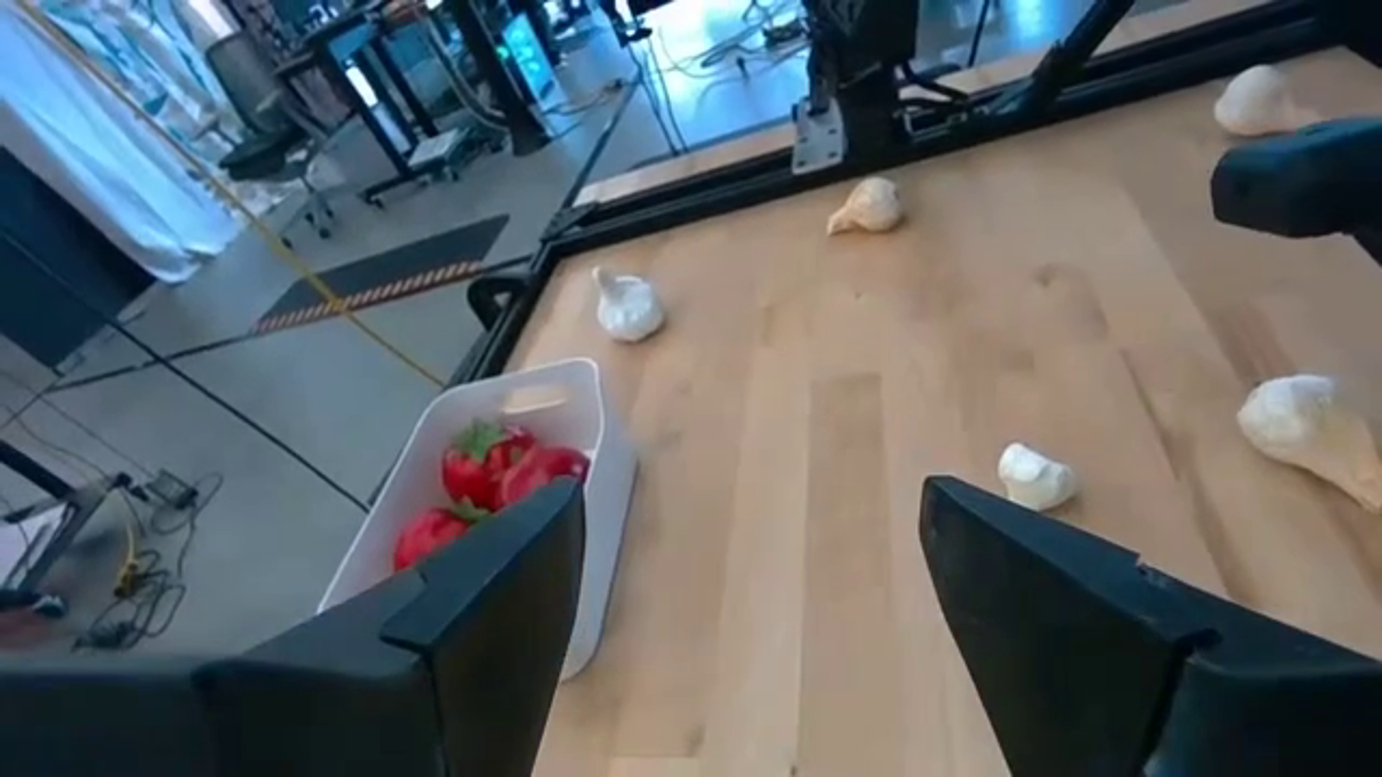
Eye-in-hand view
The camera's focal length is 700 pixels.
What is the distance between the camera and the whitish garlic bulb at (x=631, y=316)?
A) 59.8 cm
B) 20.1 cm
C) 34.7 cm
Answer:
A
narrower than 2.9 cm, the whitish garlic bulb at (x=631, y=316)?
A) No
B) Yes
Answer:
A
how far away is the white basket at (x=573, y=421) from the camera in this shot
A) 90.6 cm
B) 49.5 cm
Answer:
B
